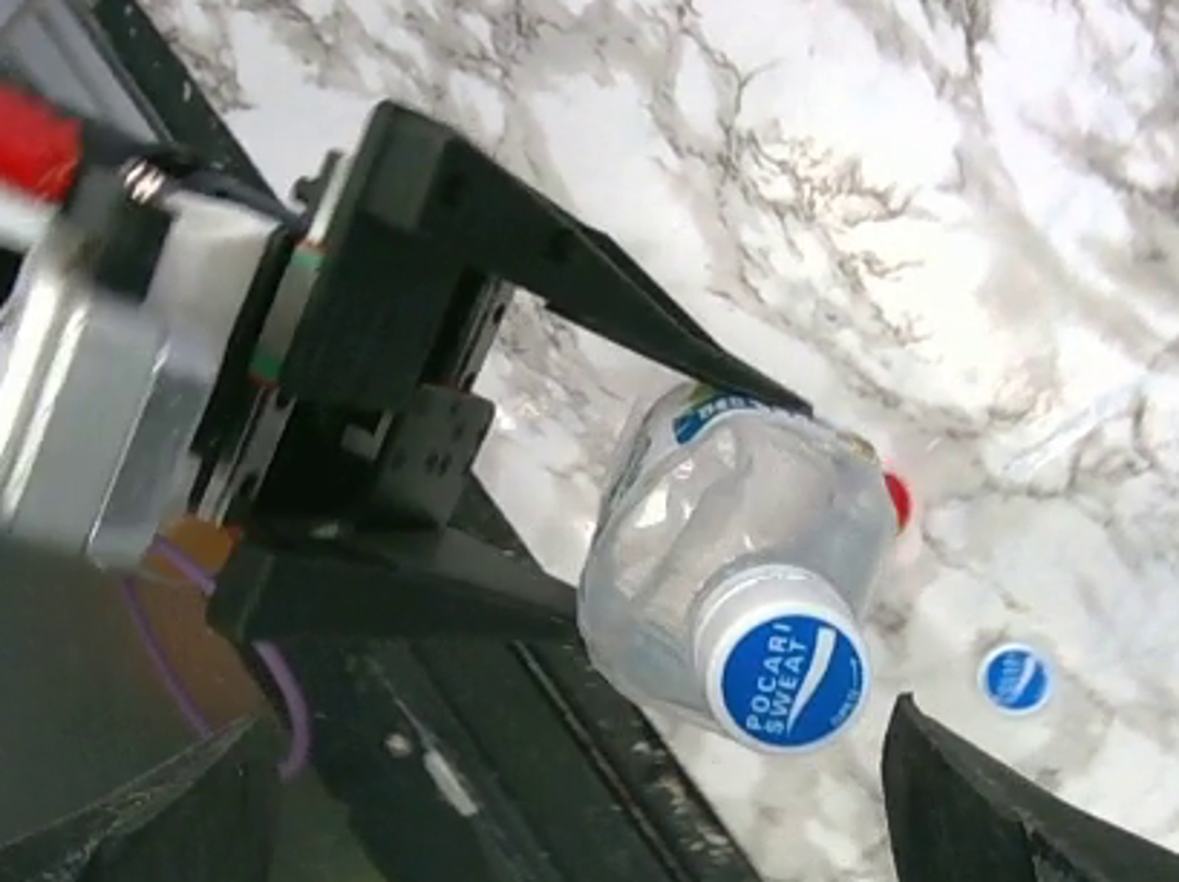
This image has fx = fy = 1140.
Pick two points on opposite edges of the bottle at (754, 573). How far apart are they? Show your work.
Physical span ≈ 6.2 cm
Edge pixels: (594, 530), (866, 604)
Span in pixels = √((866 - 594)² + (604 - 530)²) = 282 px
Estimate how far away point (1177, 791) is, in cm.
44.9
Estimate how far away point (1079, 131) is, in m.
0.46
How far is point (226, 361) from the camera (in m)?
0.22
